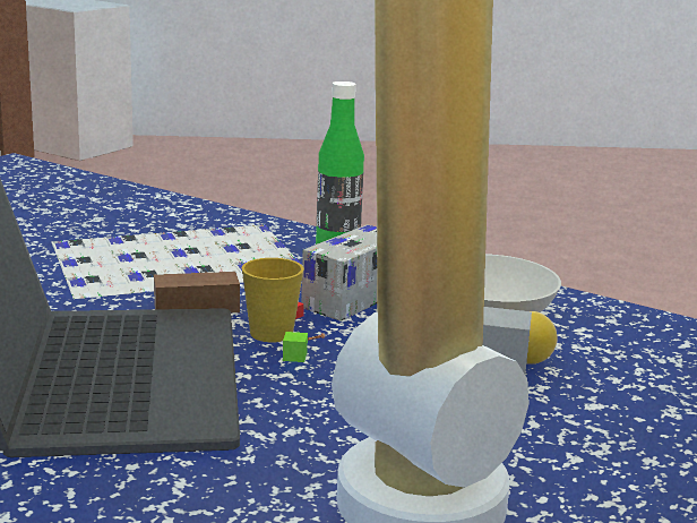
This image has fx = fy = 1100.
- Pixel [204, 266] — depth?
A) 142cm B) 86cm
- A
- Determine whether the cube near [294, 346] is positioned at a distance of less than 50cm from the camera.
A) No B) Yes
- A
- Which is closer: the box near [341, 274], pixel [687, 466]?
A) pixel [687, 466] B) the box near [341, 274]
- A
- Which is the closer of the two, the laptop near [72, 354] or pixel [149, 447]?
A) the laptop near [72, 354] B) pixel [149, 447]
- B
